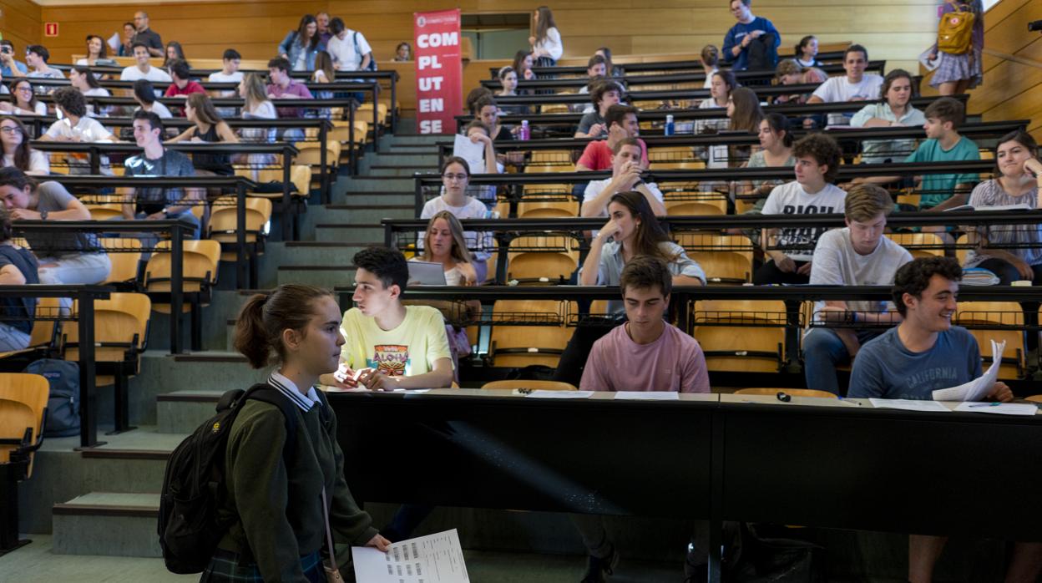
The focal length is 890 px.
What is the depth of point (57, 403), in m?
3.81
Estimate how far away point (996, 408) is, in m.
2.34
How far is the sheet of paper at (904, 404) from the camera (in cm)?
238.3
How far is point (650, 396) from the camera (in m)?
2.56
